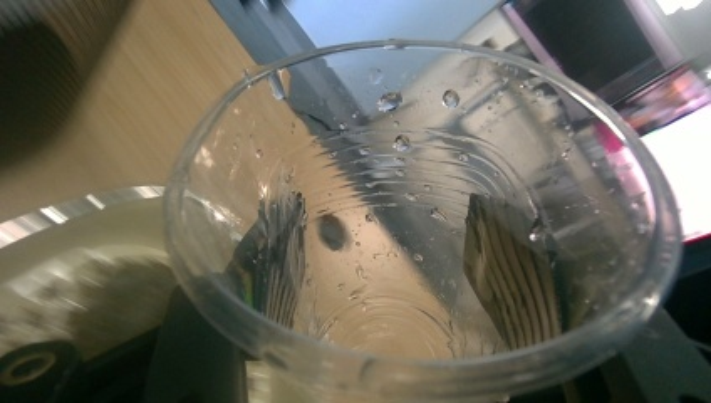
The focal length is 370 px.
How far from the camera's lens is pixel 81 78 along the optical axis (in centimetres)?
30.4

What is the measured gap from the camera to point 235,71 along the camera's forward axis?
443 mm

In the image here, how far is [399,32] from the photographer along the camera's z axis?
162.0cm

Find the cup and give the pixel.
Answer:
(394, 328)

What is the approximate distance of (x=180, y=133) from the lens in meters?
0.347

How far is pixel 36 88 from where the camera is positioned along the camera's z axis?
0.275 metres

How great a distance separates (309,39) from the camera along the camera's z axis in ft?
6.030
